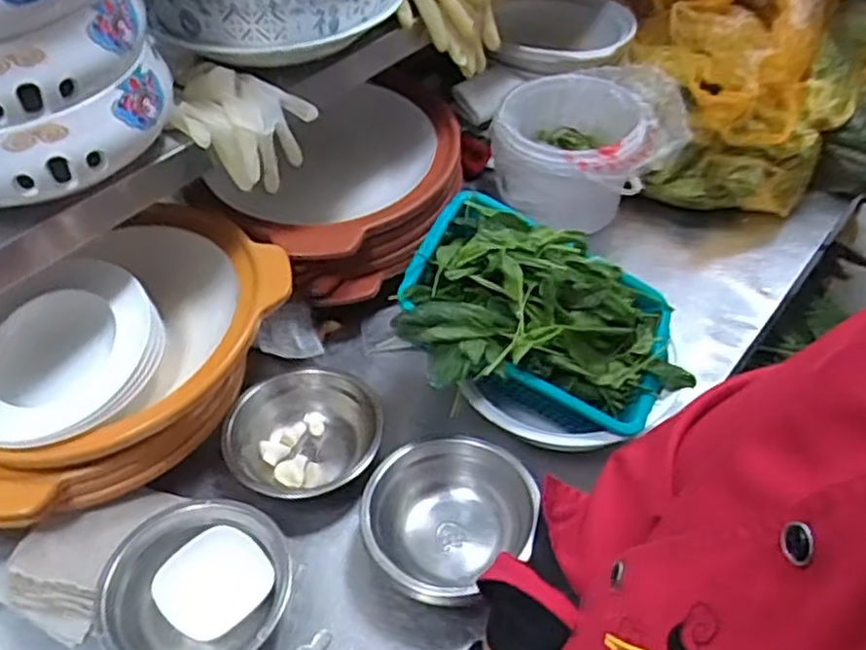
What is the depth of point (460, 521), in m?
0.69
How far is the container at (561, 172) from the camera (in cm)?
110.1
